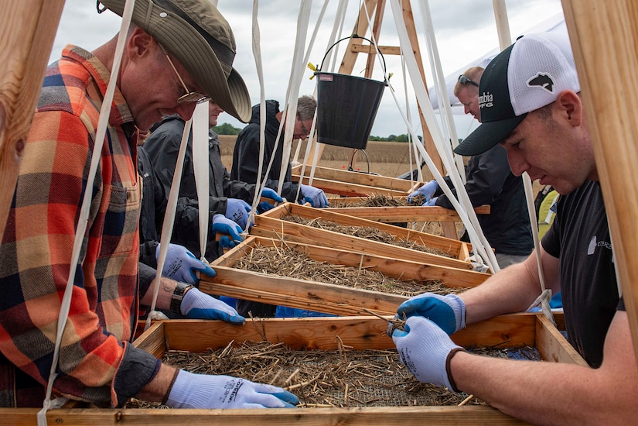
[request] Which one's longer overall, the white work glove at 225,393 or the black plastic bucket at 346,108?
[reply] The black plastic bucket
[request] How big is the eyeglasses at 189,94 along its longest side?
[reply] 0.13 m
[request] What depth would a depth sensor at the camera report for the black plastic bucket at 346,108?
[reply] 2.86 m
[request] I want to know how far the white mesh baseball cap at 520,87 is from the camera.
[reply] 1.26 m
